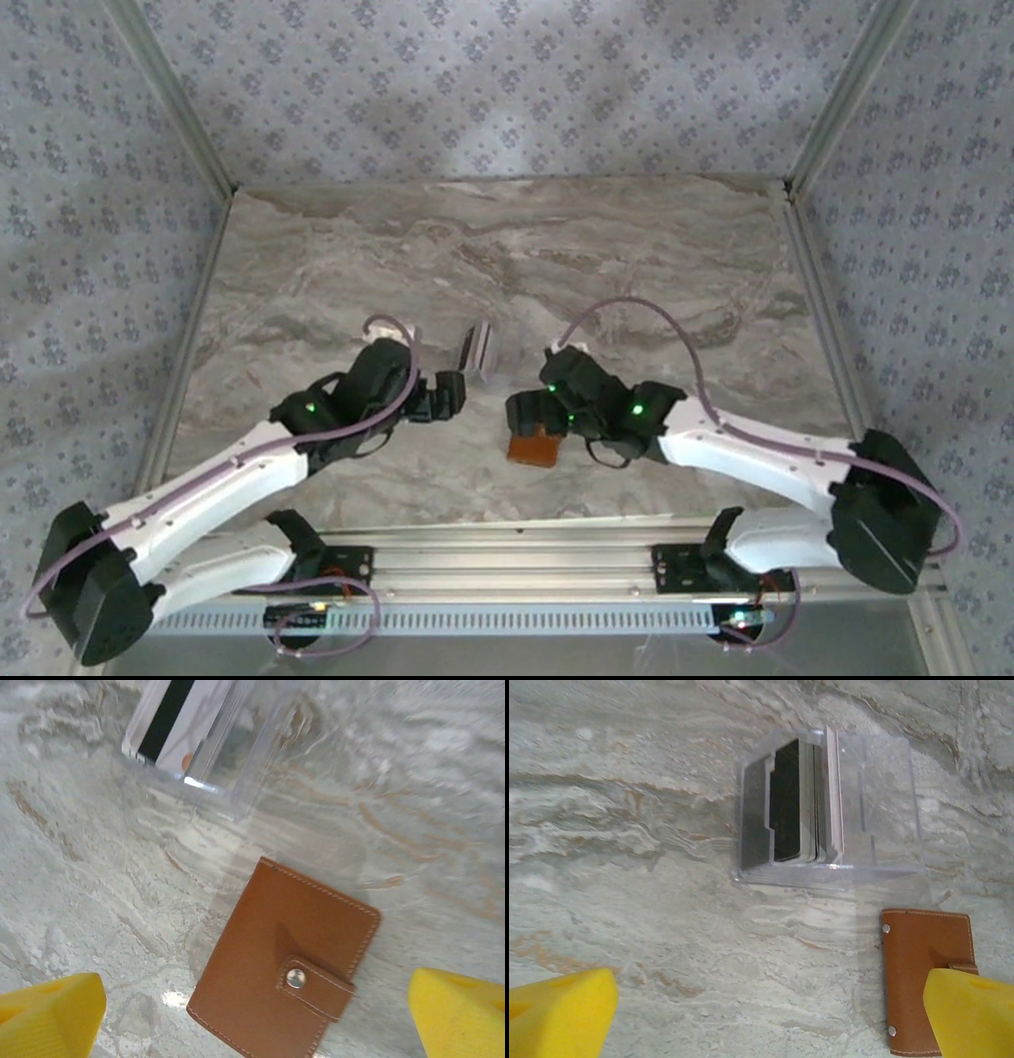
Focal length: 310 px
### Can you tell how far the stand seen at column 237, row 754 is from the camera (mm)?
217 millimetres

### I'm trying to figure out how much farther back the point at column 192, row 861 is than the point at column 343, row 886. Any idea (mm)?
32 millimetres

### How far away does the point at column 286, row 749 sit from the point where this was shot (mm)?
206 millimetres

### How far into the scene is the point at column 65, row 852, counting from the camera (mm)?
250 millimetres

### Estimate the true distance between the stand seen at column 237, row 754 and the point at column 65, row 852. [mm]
160 millimetres

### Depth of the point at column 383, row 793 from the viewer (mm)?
184 millimetres

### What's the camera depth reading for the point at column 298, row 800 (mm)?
199 millimetres

